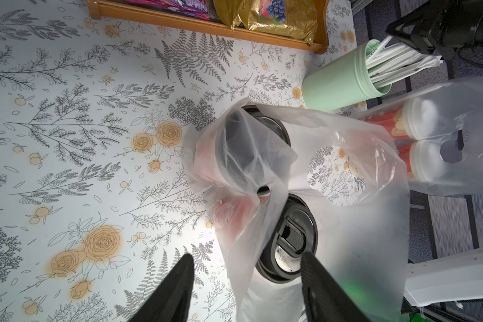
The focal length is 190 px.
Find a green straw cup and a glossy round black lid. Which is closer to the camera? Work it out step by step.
Green straw cup: pixel (339, 85), depth ≈ 39.1 cm
Glossy round black lid: pixel (295, 237), depth ≈ 19.5 cm
Compare the depths: 19.5 < 39.1
Answer: glossy round black lid
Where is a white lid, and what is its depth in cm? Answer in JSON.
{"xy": [420, 110], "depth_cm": 40.0}
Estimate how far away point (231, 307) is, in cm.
34.6
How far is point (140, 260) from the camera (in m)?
0.280
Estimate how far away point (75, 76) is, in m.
0.256
